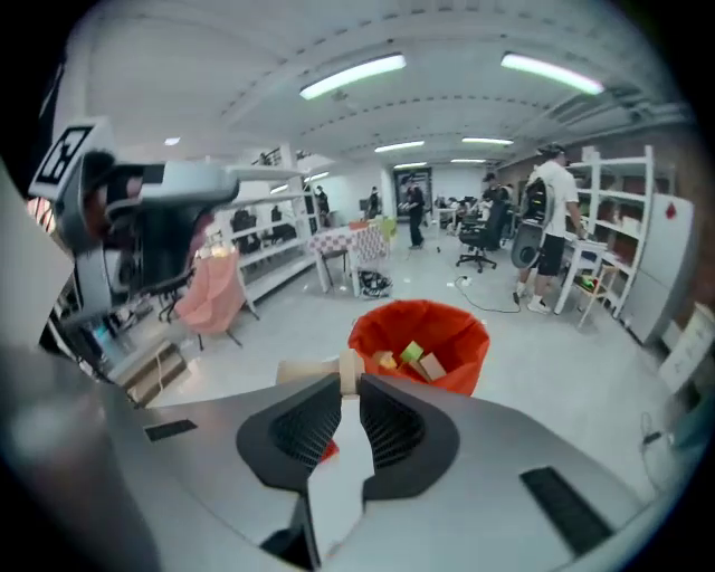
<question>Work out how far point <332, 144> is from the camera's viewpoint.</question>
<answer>I'd say 12 feet.</answer>
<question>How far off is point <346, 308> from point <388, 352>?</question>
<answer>5 feet</answer>
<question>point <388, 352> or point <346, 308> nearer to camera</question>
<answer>Point <388, 352> is closer to the camera.</answer>
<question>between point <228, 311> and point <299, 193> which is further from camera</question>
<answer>Point <299, 193>, I'd say.</answer>
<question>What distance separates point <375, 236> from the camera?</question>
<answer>Approximately 7 feet.</answer>
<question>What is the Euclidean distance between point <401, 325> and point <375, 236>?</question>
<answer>Roughly 7 feet in a straight line.</answer>
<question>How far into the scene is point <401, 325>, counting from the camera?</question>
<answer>Looks like 1 foot.</answer>
